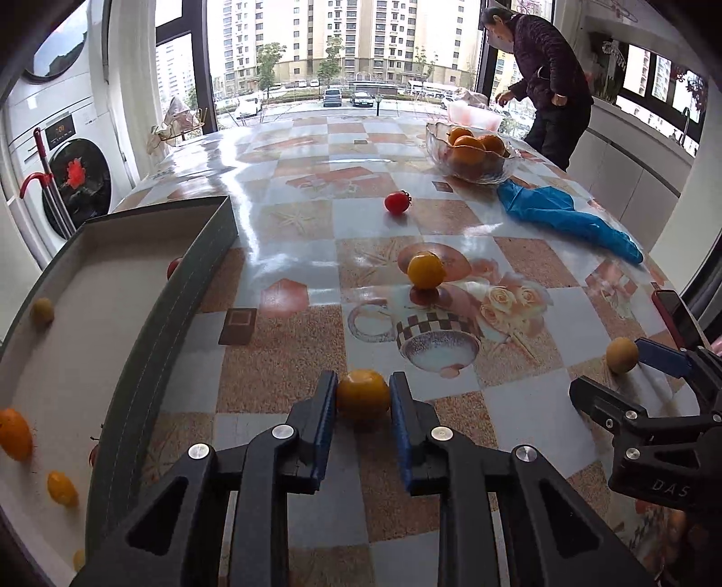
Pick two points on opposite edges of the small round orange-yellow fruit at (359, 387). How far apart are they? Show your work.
True size ≈ 2.3 cm
Edges: (355, 369), (369, 420)
Apparent size = √((369 − 355)² + (420 − 369)²) = 53 px
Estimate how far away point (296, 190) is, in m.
0.254
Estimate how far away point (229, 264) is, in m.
0.181
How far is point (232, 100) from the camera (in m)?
2.105
